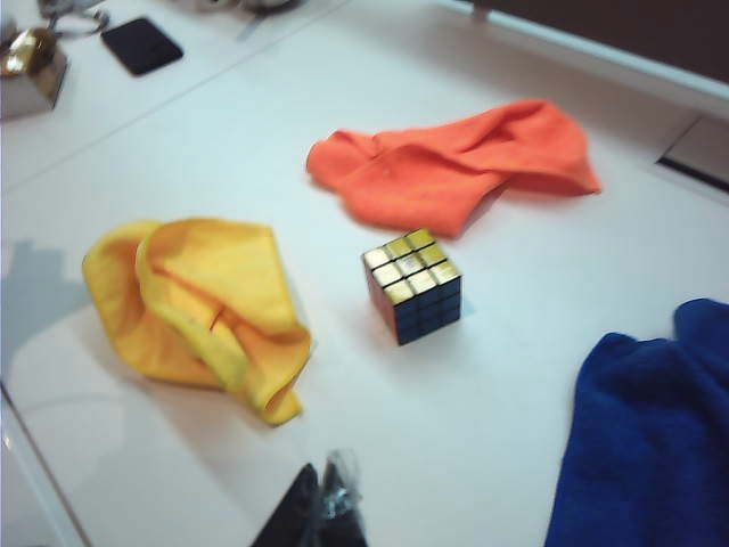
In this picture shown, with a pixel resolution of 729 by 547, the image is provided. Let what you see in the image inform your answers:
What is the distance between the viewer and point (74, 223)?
1.807 feet

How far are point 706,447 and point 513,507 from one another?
0.121 metres

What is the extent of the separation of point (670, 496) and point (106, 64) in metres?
0.847

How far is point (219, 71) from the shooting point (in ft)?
2.339

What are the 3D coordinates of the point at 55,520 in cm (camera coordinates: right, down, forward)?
(-22.0, 17.3, 36.0)

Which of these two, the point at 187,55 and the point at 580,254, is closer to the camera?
the point at 580,254

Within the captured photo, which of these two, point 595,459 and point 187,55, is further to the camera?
point 187,55

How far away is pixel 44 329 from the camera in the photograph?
46.6 cm

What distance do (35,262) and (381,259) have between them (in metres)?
0.365

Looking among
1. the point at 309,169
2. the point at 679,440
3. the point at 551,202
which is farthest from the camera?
the point at 309,169

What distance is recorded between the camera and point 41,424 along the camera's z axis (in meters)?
0.407

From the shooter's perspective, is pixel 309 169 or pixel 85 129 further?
pixel 85 129

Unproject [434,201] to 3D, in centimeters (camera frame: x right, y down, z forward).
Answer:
(5.9, -6.5, 47.7)

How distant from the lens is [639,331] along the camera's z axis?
0.397 m

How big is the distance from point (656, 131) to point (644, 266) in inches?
7.22

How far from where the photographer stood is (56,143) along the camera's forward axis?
0.651 m

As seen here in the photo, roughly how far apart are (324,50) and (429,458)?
57.1 centimetres

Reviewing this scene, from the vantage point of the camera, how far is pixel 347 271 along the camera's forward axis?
0.466 metres

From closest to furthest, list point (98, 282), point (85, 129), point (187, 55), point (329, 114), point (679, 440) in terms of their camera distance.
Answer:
point (679, 440)
point (98, 282)
point (329, 114)
point (85, 129)
point (187, 55)

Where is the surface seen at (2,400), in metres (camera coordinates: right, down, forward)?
(-0.303, 0.106, 0.426)

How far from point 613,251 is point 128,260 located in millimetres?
413

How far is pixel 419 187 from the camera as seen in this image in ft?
1.650

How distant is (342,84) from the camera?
657 millimetres
